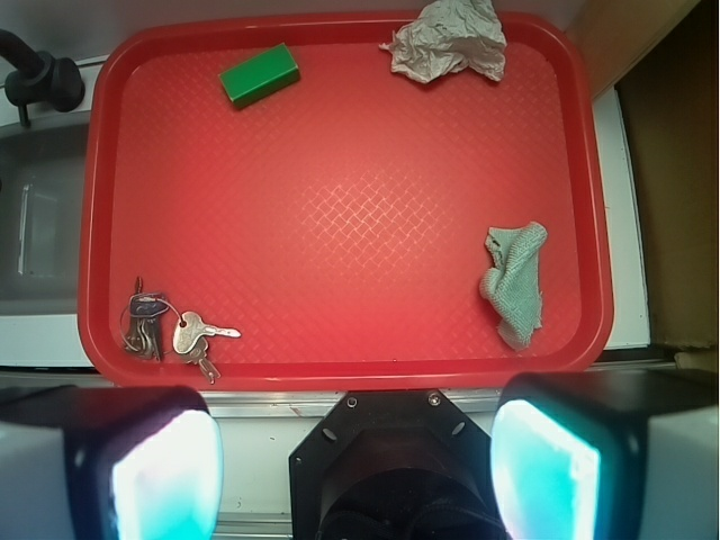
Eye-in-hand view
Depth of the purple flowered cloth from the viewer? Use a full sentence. I can't find the purple flowered cloth in this picture.
Estimate depth: the blue cloth. Use a full sentence. Looking through the camera, the blue cloth is about 0.288 metres away.
How far from the camera would you say point (617, 321) is? Use a full sentence. The camera sees point (617, 321) at a depth of 0.312 metres.
depth of point (272, 351)
Use a full sentence. Point (272, 351) is at a depth of 0.306 metres.
